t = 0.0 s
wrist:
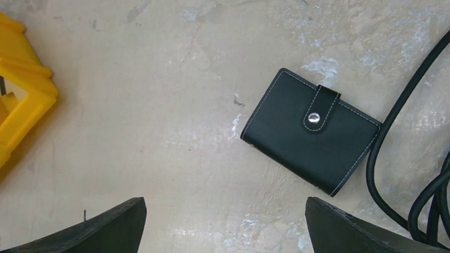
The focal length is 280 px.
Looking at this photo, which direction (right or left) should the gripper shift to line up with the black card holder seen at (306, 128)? right
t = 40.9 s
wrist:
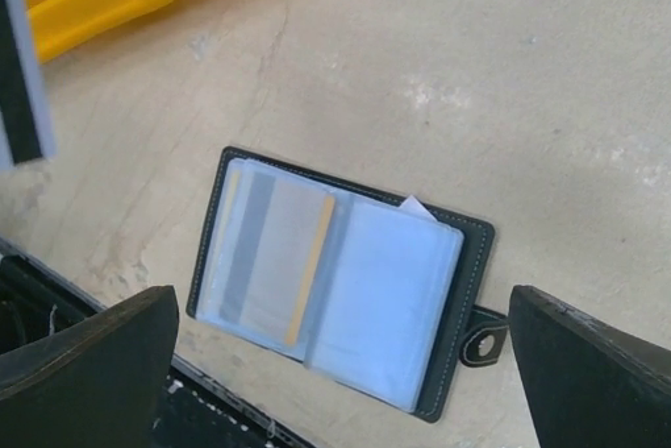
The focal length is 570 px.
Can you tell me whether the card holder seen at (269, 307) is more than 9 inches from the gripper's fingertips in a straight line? no
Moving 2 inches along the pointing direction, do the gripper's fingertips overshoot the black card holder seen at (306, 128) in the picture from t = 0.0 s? no
